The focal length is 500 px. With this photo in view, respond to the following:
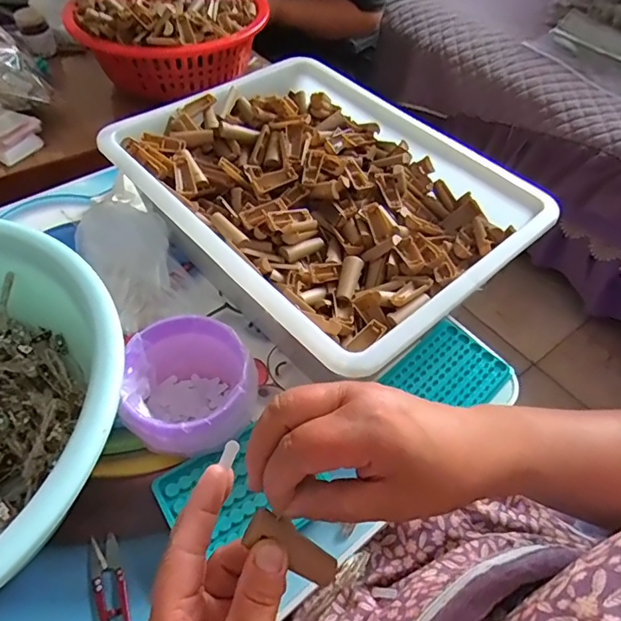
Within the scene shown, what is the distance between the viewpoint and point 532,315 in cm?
121.7

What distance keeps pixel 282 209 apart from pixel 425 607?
1.256 ft

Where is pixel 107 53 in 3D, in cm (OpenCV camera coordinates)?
(-30.8, -39.0, 76.1)

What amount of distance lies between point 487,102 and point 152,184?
957 mm

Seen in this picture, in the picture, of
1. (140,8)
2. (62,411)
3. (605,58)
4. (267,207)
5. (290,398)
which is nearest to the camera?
(290,398)

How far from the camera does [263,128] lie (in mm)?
599

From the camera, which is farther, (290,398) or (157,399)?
(157,399)

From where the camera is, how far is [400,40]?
4.222 feet

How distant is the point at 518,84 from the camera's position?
111.3 cm

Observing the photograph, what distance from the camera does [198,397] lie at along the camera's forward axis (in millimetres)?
492

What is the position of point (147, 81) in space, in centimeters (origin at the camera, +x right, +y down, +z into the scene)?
(-26.0, -36.4, 79.9)

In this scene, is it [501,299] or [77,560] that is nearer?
[77,560]

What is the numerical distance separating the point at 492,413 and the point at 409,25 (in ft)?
4.170

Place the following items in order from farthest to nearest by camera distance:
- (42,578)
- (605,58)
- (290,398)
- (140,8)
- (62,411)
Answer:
(605,58) → (140,8) → (62,411) → (42,578) → (290,398)

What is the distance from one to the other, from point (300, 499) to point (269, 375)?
267 mm

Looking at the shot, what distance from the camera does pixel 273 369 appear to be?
20.77 inches

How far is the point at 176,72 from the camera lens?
2.557 ft

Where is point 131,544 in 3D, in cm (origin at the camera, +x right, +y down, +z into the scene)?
(-15.0, 19.5, 41.8)

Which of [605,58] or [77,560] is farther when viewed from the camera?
[605,58]

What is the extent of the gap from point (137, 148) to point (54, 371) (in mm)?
250

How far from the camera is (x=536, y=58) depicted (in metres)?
1.130

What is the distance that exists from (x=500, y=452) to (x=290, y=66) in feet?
1.975

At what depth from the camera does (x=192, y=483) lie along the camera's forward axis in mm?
424
